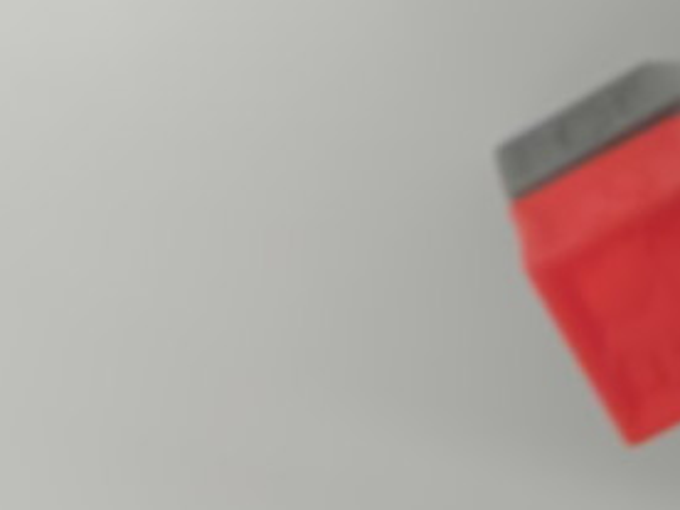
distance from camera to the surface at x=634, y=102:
352mm
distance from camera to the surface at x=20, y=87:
388mm
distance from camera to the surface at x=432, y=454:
416mm
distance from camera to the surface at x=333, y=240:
397mm
